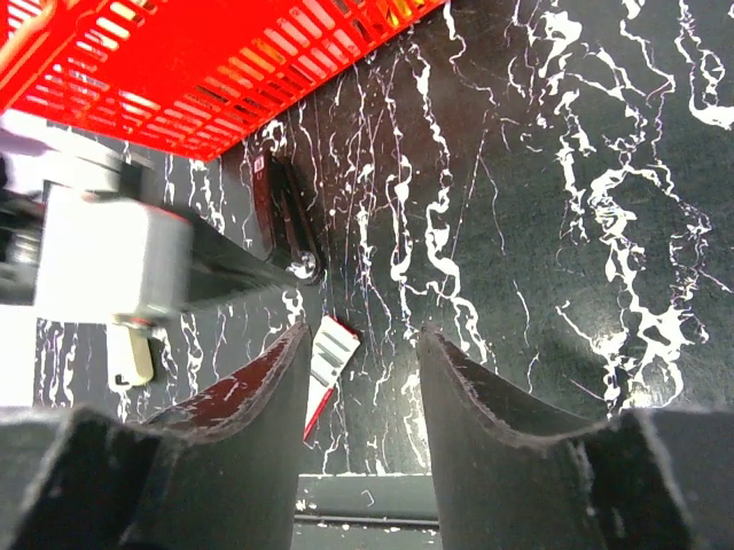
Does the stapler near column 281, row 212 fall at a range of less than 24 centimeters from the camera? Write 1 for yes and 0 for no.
0
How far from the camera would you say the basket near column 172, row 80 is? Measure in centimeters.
It's about 41.3 centimeters away.
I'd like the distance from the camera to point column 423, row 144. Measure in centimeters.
Roughly 42.2 centimeters.
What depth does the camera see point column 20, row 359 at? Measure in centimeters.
Depth: 72.6 centimeters.
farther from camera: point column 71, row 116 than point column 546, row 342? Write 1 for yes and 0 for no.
1
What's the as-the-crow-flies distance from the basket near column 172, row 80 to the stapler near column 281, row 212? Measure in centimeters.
15.5 centimeters
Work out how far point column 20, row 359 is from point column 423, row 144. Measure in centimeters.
Roughly 74.0 centimeters in a straight line.
